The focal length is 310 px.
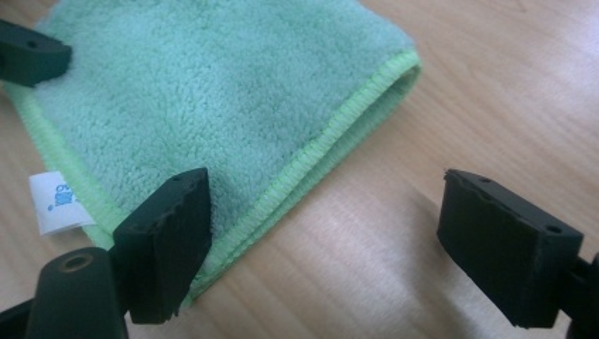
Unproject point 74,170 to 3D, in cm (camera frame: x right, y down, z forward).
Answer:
(-7.1, 0.0, 9.6)

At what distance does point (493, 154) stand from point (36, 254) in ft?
0.547

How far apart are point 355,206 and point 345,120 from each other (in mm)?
36

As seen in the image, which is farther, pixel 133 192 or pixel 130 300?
pixel 133 192

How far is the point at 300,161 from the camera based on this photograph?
8.6 cm

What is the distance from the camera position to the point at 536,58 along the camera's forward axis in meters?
0.135

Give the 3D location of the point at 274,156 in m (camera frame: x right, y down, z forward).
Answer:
(-0.007, -0.004, 0.089)

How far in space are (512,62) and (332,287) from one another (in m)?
0.124

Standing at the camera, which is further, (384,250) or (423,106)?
(423,106)

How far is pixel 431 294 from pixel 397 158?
0.048 metres

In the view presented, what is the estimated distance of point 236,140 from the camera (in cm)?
9.2

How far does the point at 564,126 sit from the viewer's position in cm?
12.0

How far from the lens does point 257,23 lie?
99 mm

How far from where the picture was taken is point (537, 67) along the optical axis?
13.3 centimetres

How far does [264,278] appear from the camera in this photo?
0.323 ft

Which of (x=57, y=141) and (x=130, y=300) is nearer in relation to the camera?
(x=130, y=300)

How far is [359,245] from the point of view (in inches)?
4.04
